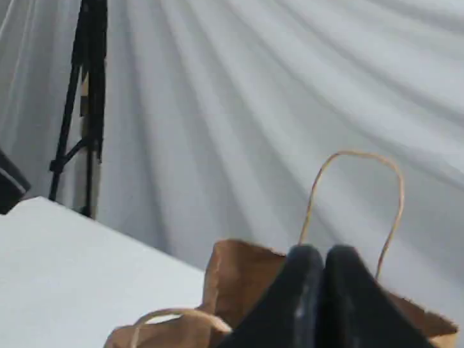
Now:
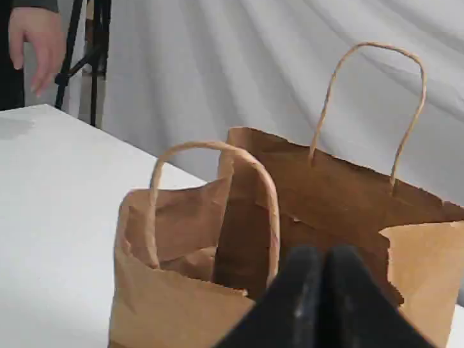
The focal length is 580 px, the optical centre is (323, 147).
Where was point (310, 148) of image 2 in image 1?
hidden
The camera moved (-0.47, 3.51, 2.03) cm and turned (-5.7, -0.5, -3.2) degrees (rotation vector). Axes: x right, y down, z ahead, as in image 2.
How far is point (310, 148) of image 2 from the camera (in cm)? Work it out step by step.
In image 1: hidden, so can't triangulate
Depth by eye ≈ 47.0 cm
